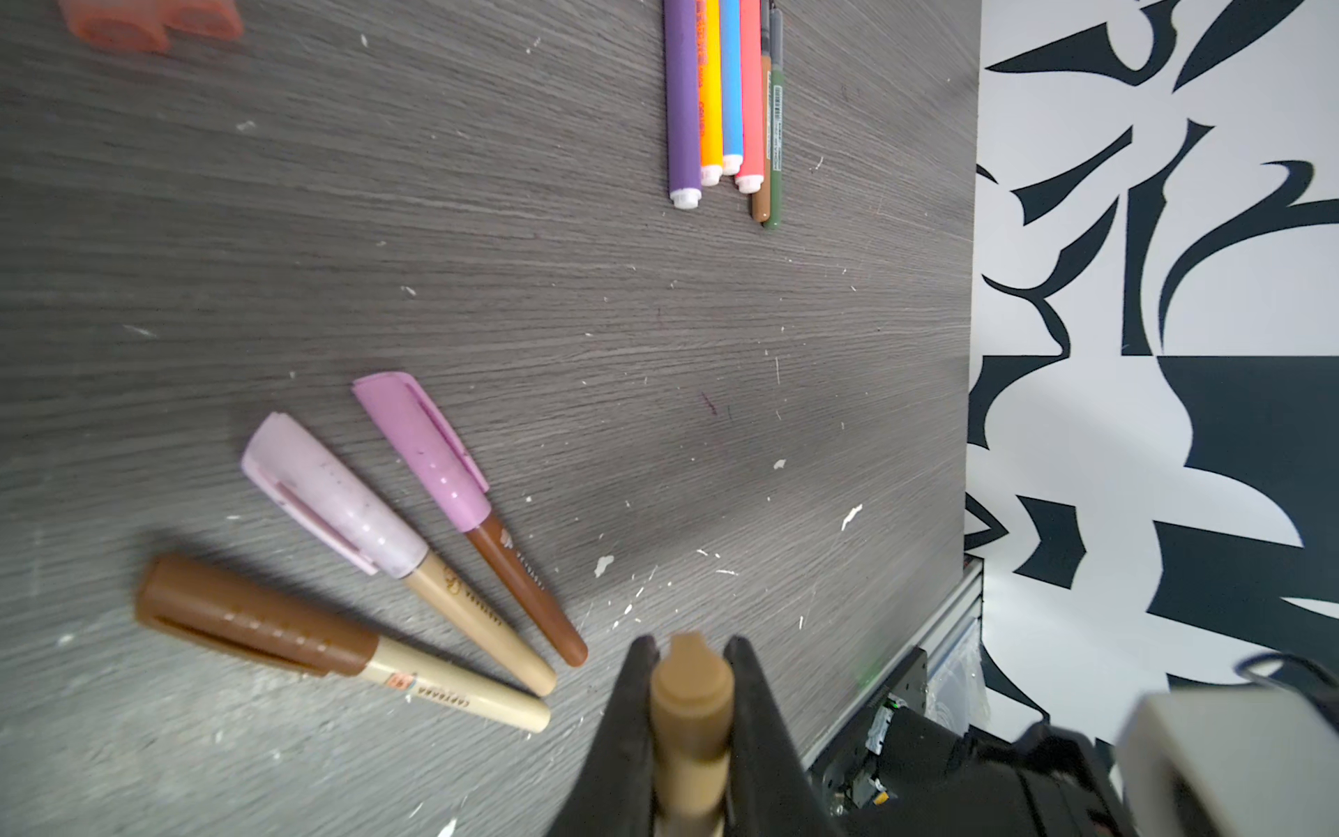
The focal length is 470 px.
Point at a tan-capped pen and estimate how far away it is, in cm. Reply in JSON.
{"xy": [197, 602], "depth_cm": 11.9}
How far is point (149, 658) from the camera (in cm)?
12.3
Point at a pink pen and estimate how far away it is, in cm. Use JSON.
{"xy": [392, 396], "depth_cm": 14.5}
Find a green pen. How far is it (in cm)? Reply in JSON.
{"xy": [778, 77], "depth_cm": 26.5}
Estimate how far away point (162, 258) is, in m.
0.119
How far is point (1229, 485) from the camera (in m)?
0.461
